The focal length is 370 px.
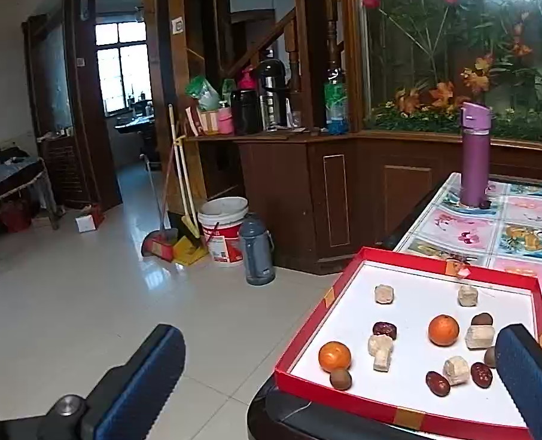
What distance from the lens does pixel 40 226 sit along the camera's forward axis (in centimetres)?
330.5

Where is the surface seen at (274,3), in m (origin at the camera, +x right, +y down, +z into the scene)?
(-0.079, -3.323, 4.976)

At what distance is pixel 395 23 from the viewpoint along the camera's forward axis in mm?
1413

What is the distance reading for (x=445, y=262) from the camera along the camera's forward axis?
0.456m

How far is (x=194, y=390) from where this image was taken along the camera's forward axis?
1.272 meters

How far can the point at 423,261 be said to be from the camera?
473mm

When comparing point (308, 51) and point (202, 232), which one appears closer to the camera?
point (308, 51)

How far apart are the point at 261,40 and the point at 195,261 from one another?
1.388m

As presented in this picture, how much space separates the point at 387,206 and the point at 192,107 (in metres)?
1.235

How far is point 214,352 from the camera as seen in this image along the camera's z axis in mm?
1469

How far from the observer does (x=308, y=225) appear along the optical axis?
1817mm

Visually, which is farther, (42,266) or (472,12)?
(42,266)

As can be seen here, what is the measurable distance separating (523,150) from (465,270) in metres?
1.148

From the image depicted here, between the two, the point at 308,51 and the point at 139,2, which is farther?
the point at 139,2

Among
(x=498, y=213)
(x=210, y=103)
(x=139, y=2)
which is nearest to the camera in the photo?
(x=498, y=213)

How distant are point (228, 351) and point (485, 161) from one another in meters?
1.215

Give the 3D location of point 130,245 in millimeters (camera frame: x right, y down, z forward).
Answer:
(-1059, 184, 2616)

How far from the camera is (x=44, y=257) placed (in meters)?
2.571

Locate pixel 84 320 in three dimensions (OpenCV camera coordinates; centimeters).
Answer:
(-103.2, 52.4, 175.9)

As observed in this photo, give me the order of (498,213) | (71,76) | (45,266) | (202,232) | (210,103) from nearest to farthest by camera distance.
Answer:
(498,213)
(210,103)
(202,232)
(45,266)
(71,76)

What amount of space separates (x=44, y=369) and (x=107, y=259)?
1100mm

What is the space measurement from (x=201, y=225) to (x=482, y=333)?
2.041m

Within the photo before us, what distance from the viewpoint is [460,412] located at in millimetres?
266
